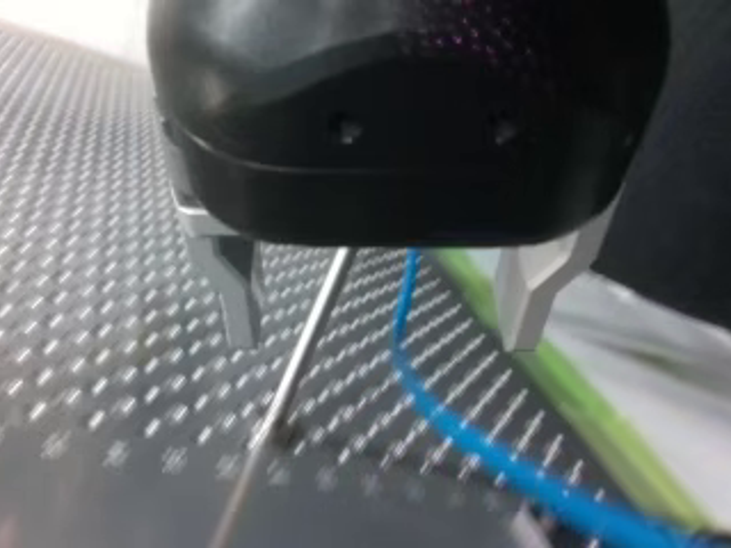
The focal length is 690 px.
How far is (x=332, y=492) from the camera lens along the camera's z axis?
10.31 inches

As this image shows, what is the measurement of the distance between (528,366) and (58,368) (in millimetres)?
296

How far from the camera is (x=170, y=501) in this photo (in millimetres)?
224

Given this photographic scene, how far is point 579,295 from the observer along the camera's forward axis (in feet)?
2.24

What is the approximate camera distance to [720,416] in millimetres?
526

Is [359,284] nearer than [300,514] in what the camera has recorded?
No

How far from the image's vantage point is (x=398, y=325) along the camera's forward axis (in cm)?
42.1

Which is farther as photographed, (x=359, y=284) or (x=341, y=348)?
(x=359, y=284)

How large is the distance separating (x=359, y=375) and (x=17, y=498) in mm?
183

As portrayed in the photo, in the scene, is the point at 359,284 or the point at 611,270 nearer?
the point at 359,284

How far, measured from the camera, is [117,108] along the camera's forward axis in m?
0.61

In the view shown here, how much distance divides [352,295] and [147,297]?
144mm

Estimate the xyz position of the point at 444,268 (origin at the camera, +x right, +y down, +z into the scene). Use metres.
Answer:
(0.064, -0.005, 0.571)

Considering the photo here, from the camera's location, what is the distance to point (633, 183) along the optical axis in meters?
0.88

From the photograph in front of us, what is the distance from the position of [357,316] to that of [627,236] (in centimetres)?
56.7

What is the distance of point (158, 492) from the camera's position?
22.6 centimetres

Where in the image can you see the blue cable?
(403, 325)

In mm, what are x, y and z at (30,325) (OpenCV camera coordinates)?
(-137, 21, 279)

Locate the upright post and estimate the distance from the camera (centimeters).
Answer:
(302,352), 26.6 centimeters
